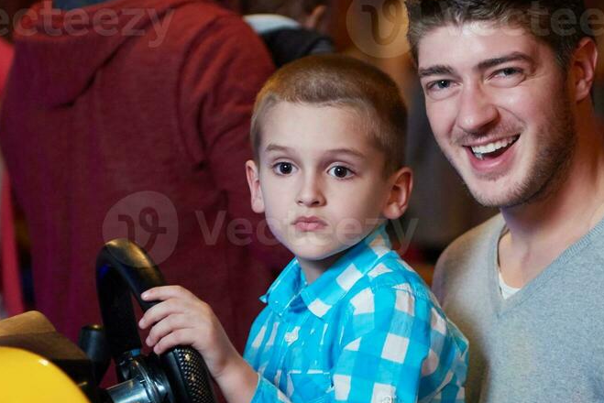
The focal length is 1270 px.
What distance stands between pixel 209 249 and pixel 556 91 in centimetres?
95

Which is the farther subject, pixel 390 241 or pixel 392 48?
pixel 392 48

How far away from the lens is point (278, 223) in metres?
1.50

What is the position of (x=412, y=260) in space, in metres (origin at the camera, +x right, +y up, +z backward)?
(0.34, -0.18, -3.94)

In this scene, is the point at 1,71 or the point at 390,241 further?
the point at 1,71

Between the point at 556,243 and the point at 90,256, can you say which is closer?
the point at 556,243

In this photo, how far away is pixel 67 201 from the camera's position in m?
2.40

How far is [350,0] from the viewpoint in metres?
5.42

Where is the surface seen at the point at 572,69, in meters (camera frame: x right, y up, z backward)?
(0.31, 0.16, -1.46)

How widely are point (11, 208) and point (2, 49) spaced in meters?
0.40

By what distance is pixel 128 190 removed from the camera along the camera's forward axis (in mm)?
2243

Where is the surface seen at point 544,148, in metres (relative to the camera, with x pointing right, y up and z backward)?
(0.28, 0.06, -1.44)

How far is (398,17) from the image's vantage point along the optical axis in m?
8.45

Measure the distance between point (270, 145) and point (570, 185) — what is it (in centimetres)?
35

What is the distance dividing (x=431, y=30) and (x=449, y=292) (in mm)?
364

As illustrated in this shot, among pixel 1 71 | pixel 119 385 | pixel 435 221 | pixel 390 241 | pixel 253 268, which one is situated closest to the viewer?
pixel 119 385

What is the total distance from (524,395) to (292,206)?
34cm

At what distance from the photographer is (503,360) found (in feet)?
4.73

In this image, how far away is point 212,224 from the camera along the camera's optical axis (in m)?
2.26

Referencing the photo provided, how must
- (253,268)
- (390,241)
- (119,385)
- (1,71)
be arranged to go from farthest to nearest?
1. (1,71)
2. (253,268)
3. (390,241)
4. (119,385)

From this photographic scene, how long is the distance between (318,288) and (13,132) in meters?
1.17

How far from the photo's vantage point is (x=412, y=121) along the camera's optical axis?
6299 millimetres

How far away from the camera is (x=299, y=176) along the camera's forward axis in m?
1.47
